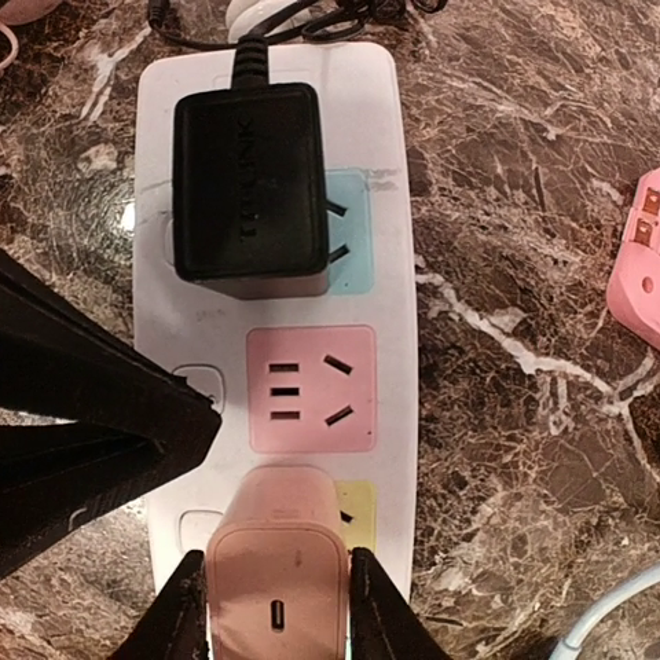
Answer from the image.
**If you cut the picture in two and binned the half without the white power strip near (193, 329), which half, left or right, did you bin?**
right

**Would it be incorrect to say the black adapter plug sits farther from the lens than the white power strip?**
yes

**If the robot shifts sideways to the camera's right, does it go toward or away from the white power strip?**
away from

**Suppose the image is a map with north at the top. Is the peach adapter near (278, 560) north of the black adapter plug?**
no

